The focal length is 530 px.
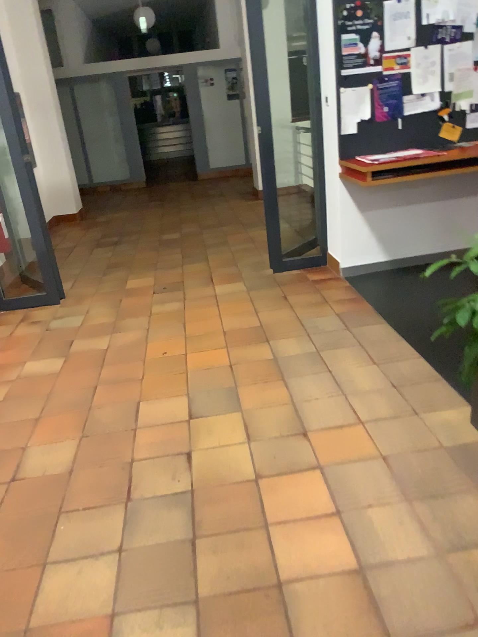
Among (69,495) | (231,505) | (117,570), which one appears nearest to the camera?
(117,570)

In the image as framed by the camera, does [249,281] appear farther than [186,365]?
Yes

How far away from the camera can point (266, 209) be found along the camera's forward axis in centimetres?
422

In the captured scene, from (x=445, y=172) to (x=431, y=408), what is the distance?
1.94 metres

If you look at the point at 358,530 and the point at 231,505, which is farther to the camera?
the point at 231,505

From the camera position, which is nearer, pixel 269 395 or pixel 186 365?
pixel 269 395

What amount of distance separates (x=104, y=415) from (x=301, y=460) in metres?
1.03

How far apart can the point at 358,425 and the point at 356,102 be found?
7.98 ft

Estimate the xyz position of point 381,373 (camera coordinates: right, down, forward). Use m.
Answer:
(0.73, 0.32, 2.70)

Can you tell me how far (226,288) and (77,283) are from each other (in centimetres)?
143

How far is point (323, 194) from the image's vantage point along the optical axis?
424cm

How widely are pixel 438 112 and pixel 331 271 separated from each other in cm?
139

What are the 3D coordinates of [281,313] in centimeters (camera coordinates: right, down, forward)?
(30, 1, 360)

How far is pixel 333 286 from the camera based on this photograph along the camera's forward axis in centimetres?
398

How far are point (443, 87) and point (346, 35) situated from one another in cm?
77

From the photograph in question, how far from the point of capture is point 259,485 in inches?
79.1

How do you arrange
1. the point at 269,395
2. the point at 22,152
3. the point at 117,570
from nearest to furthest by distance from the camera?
1. the point at 117,570
2. the point at 269,395
3. the point at 22,152

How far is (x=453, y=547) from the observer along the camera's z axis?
1.65 meters

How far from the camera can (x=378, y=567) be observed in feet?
5.27

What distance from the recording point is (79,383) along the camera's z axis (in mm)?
2951

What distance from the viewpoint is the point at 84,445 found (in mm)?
2375

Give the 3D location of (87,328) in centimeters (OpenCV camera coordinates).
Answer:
(-106, 12, 371)

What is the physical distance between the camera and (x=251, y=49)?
4.07 meters
